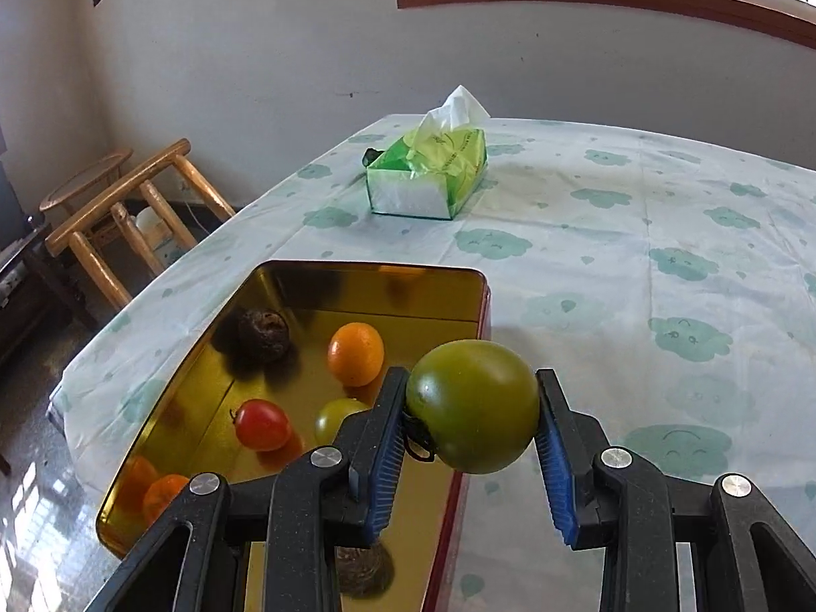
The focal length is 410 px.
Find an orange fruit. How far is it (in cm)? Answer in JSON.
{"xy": [353, 355], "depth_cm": 23.8}
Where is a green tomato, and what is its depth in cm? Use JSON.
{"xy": [472, 391], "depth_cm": 9.6}
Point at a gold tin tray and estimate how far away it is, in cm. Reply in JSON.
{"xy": [420, 306], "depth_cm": 28.9}
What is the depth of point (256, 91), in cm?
120.6
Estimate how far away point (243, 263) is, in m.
0.371
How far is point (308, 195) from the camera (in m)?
0.482
